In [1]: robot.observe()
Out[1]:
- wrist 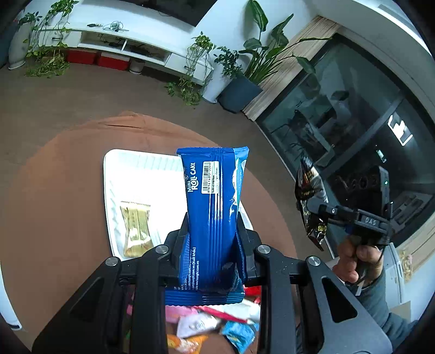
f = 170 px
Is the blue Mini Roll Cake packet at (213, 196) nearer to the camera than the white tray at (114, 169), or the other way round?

the blue Mini Roll Cake packet

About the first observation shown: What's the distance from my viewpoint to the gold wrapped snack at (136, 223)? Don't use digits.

twenty-five centimetres

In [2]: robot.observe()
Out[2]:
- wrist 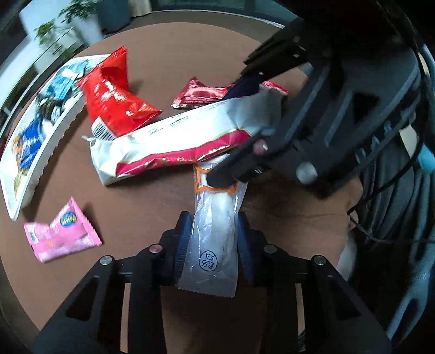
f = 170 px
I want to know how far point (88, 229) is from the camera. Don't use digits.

twelve centimetres

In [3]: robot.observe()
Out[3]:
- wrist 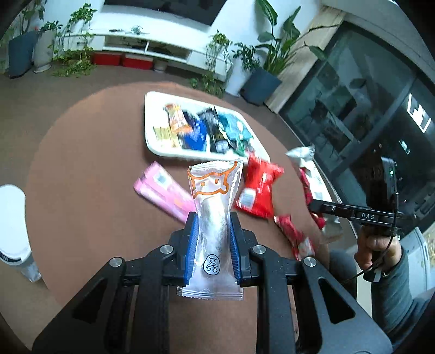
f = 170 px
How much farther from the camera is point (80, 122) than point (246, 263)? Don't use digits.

sixteen centimetres

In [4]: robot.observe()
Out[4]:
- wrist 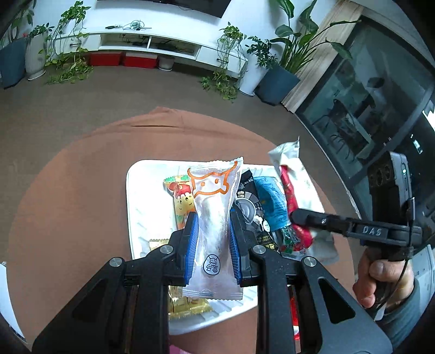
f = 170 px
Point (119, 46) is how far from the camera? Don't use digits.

one hundred one centimetres

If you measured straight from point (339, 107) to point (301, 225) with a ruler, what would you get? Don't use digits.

two hundred sixty centimetres

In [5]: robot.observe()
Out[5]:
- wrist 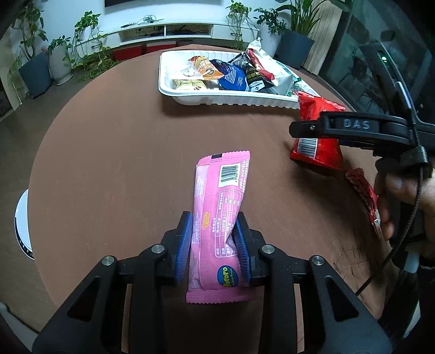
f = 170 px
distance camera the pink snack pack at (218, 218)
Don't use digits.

eleven centimetres

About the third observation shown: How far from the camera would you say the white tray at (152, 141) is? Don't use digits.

twenty-five centimetres

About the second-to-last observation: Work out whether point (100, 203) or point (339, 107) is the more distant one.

point (339, 107)

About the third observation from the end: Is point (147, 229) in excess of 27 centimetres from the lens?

no

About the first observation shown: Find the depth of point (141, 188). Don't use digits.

thirty-one centimetres

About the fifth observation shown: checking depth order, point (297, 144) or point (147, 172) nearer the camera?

point (147, 172)

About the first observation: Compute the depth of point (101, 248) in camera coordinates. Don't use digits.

twenty centimetres

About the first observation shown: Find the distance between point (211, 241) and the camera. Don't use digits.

nine centimetres

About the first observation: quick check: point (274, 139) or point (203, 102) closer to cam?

point (203, 102)

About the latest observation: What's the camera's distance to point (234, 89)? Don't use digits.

twenty-two centimetres

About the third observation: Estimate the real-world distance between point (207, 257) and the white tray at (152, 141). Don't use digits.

twenty centimetres

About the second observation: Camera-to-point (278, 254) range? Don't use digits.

seven centimetres

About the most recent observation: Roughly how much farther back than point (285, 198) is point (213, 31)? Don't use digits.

one hundred eleven centimetres

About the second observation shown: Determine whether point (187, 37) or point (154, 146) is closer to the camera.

point (154, 146)

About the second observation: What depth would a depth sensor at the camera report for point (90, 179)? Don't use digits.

fourteen centimetres

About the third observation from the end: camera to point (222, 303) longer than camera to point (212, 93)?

no

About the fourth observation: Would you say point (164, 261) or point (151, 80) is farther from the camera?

point (151, 80)

